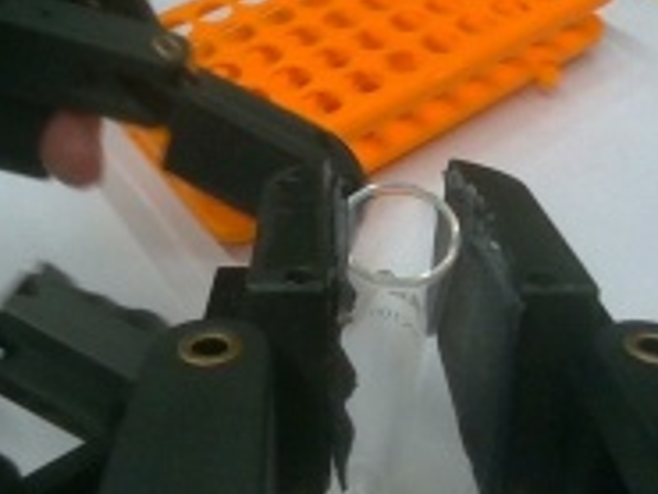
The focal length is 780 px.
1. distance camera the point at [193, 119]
The point at [193, 119] appears at a camera distance of 5.7 inches.
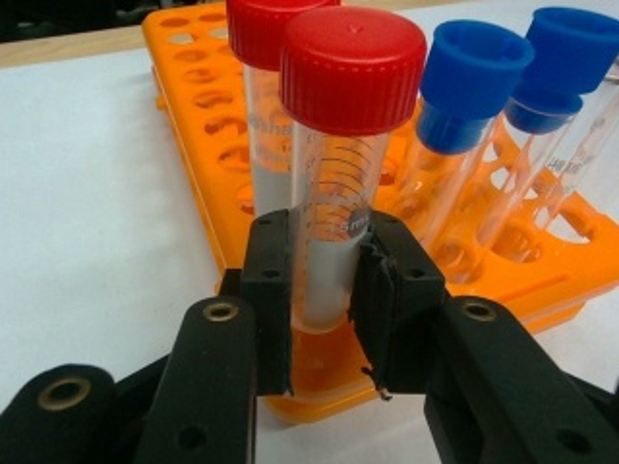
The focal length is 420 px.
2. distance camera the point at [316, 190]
The point at [316, 190] appears at a camera distance of 2.6 inches.
